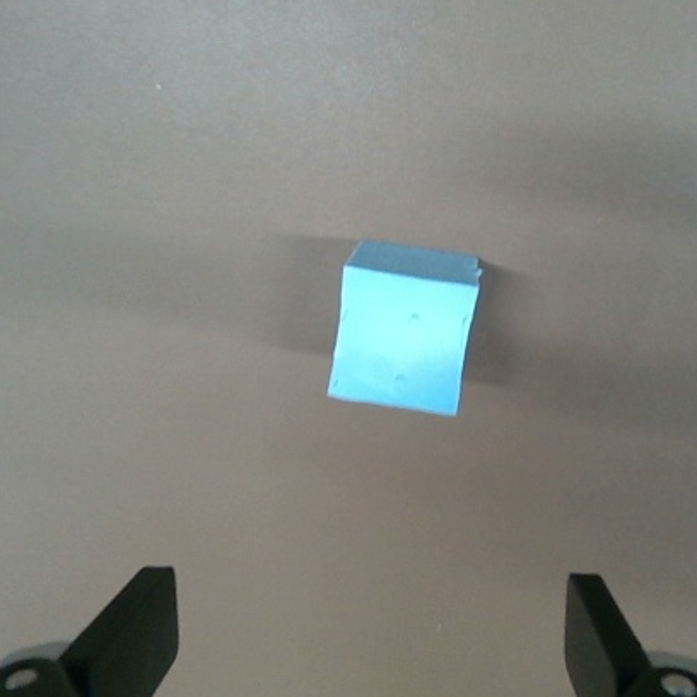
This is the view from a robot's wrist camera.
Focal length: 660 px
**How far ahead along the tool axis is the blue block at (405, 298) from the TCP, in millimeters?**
approx. 124 mm

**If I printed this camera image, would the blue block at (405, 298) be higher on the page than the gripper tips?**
yes

